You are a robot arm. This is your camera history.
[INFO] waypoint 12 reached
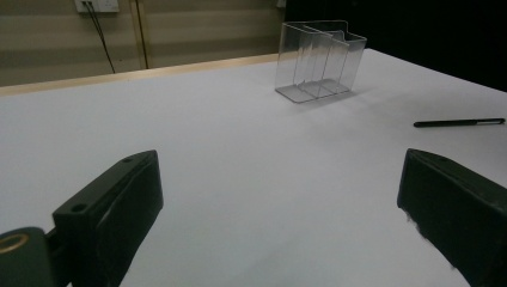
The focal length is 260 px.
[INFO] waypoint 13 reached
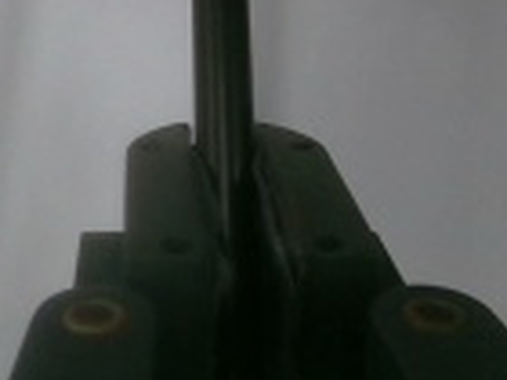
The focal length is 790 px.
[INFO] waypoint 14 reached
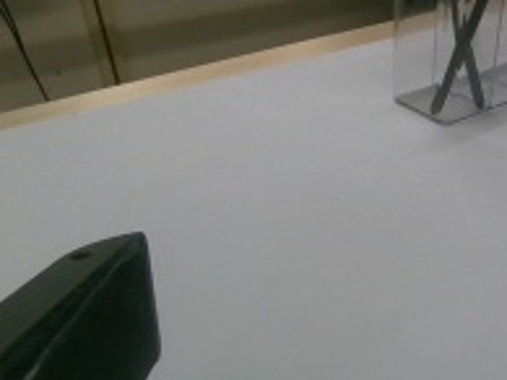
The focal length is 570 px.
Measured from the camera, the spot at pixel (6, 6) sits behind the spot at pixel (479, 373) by one thousand one hundred eighty millimetres.
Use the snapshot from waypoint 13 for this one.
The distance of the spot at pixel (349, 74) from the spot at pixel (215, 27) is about sixty-six millimetres.
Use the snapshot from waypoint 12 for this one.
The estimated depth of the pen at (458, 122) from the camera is three hundred sixty-two millimetres.
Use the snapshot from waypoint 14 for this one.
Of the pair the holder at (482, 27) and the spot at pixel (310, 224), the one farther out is the holder at (482, 27).
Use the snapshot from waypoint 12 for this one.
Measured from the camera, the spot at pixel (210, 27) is one thousand five hundred twelve millimetres away.
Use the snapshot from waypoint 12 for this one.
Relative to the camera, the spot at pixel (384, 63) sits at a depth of five hundred seventy-seven millimetres.
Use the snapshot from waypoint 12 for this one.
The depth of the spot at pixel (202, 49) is one thousand five hundred fifty-five millimetres.
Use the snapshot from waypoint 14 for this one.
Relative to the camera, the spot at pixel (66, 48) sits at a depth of one thousand four hundred sixty-eight millimetres.
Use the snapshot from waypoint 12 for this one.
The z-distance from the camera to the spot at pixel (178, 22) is one thousand four hundred millimetres.
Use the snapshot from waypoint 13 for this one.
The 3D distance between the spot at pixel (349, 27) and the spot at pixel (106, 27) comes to fifty-one millimetres.
